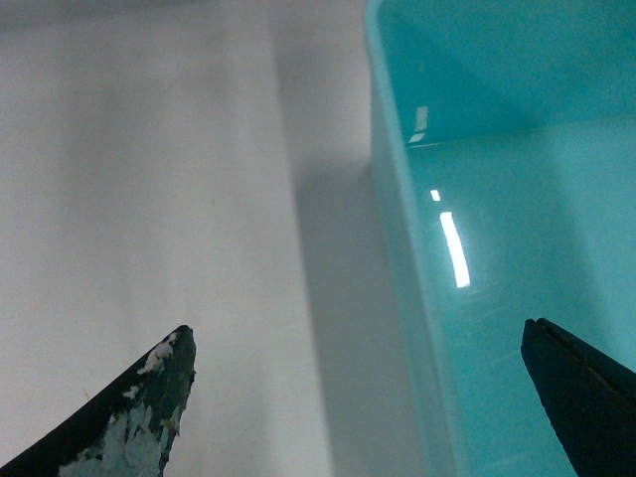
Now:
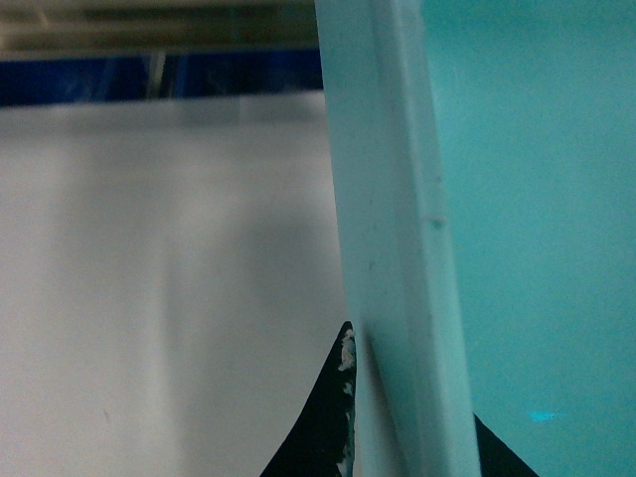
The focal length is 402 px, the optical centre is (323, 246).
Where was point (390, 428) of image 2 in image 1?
on the gripper
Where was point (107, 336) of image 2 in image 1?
[67, 318]
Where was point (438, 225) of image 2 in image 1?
moved
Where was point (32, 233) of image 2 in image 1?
out of view
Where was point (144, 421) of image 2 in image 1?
hidden
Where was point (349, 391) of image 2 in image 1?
on the gripper
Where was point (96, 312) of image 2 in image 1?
[50, 290]
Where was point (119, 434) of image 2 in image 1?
hidden
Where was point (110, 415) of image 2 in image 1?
hidden
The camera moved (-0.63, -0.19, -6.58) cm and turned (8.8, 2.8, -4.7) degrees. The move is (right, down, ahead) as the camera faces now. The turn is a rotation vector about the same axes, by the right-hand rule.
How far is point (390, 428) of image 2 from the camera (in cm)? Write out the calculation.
Same point in image 1: it moves with the camera, so can't triangulate
Estimated depth ≈ 8.3 cm
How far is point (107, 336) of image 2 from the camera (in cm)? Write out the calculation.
Same point in image 1: (67, 318)
Lens distortion: small
Without the rotation = (67, 318) rotated by (-8.8, -2.8, 4.7) degrees = (20, 364)
Parallax in x = 20 - 107 = -87 px
Pixels from centre = 20 - 323 = -303 px
Depth = (focal length · move right - pixels from centre · move ahead) / parallax = (402 · (-0.63) - (-303) · (-6.58)) / (-87) = (-253.26 - 1993.74) / (-87) = -2247 / (-87) = 25.8 cm
